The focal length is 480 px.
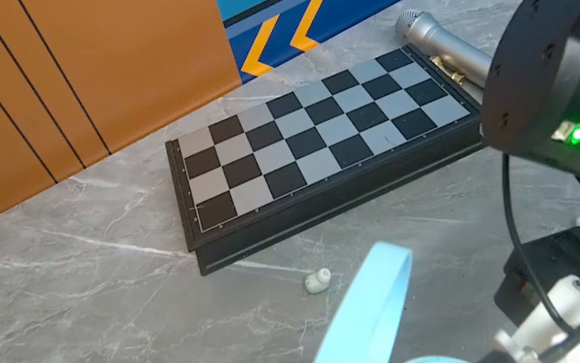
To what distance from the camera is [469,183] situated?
46.3 cm

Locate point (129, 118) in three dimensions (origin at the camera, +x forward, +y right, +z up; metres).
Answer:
(0.636, -0.212, 0.079)

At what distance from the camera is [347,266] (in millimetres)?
433

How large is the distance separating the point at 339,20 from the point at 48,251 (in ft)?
1.615

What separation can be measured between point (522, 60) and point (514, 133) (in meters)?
0.025

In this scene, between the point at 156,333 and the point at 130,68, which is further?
the point at 130,68

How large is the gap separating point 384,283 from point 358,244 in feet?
1.135

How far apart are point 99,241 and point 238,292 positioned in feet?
0.586

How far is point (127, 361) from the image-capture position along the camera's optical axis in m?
0.423

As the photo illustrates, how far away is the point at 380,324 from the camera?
0.324ft

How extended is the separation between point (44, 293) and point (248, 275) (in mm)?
210

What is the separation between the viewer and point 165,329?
43.3cm

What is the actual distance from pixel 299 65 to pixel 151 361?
0.407 metres

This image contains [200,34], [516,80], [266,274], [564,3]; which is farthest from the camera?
[200,34]

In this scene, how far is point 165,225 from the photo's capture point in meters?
0.515

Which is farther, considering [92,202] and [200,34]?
[200,34]

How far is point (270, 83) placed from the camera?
65.0cm

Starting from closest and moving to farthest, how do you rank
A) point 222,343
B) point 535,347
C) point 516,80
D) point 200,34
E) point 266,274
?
point 516,80, point 535,347, point 222,343, point 266,274, point 200,34

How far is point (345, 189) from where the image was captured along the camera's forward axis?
464 mm

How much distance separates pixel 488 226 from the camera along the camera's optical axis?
42.6 centimetres

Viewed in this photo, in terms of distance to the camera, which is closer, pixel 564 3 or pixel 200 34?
pixel 564 3

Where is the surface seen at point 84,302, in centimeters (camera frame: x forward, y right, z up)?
(47.4, -19.7, -10.6)

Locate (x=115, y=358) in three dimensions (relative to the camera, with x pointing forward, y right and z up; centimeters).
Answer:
(42.7, -14.9, -14.0)
